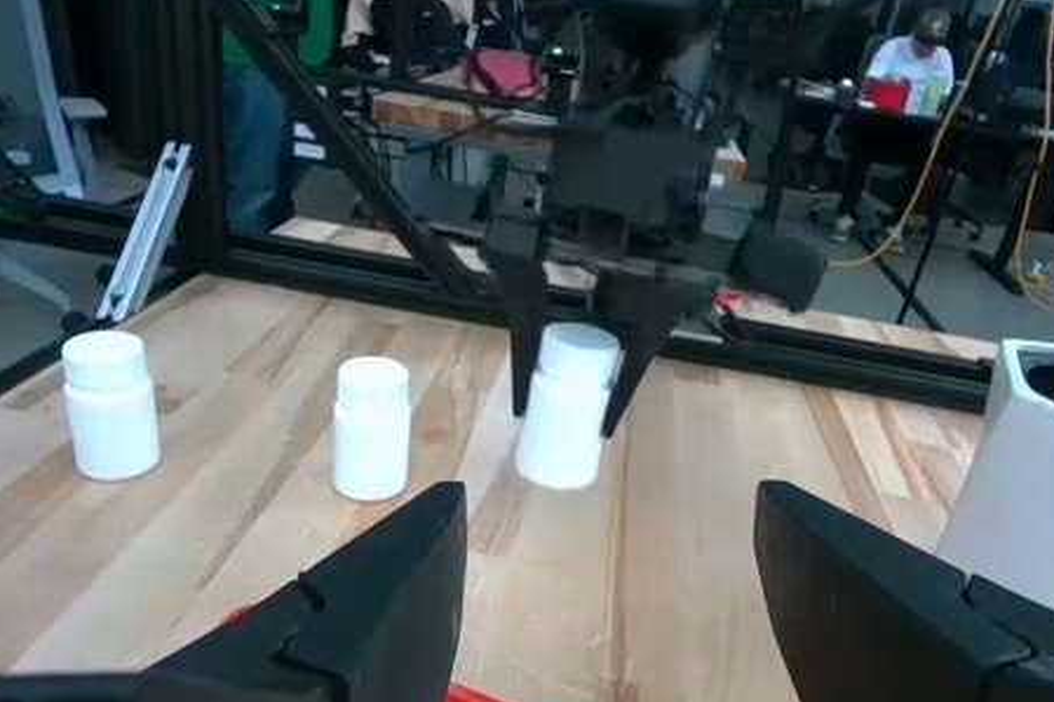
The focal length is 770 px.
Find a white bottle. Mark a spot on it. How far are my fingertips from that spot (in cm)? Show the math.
Where the fingertips would meet: at (630, 523), depth ~ 10.9 cm
White bottle: at (109, 383), depth ~ 37.6 cm
Forward = object depth - fingertip depth = 37.6 - 10.9 = 26.7 cm
Right of the fingertips ~ -23.1 cm
Down from the fingertips ~ -2.3 cm
Straight-line distance = sqrt(forward**2 + right**2 + down**2) = sqrt(26.7**2 + (-23.1)**2 + (-2.3)**2) = 35.4 cm
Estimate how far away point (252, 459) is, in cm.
43.0
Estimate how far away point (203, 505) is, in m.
0.389
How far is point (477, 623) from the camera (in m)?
0.347
